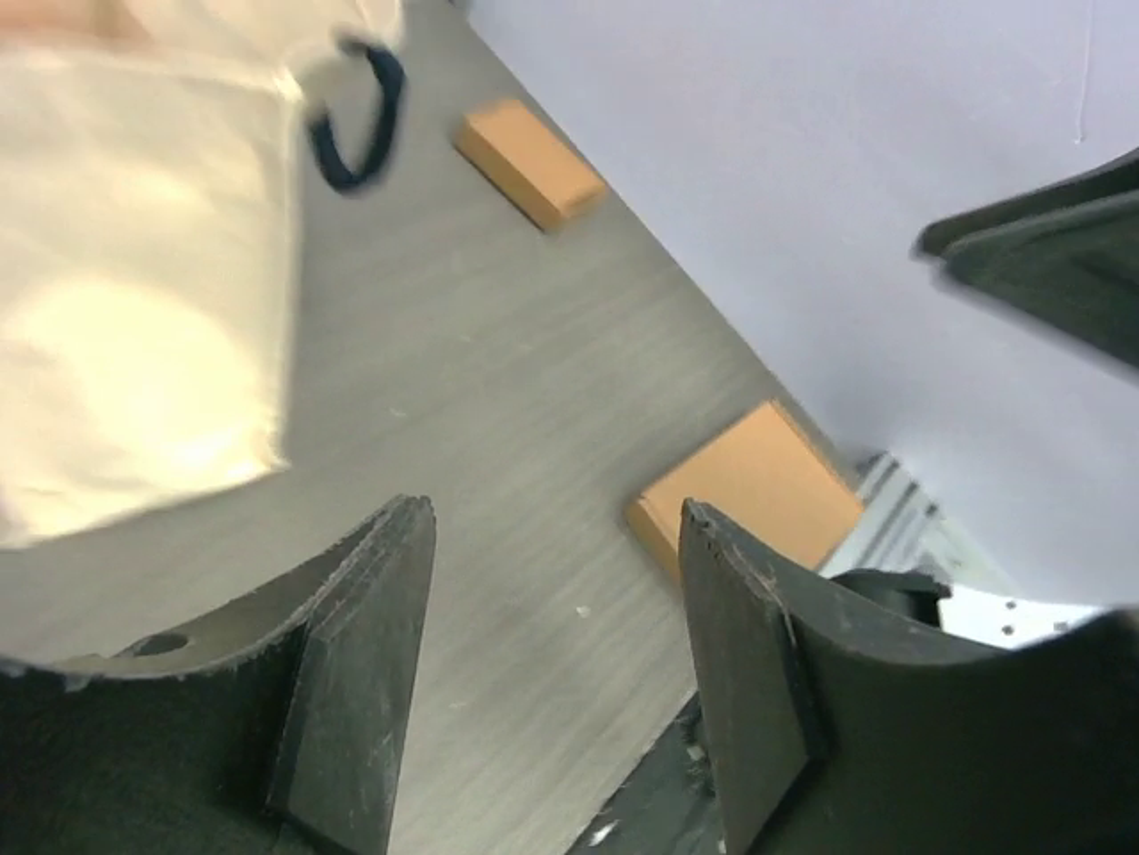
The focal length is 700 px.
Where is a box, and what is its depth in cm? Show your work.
Pixel: (508, 143)
Edge pixels: (475, 113), (581, 213)
Apparent span = sqrt((581 - 475)^2 + (213 - 113)^2) = 146 px
Actual span: about 13.3 cm
Depth = focal length * actual span / apparent span = 700 * 13.3 / 146 = 63.8 cm
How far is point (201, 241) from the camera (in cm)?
29.3
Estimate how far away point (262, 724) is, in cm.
6.5
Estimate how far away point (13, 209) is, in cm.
24.4
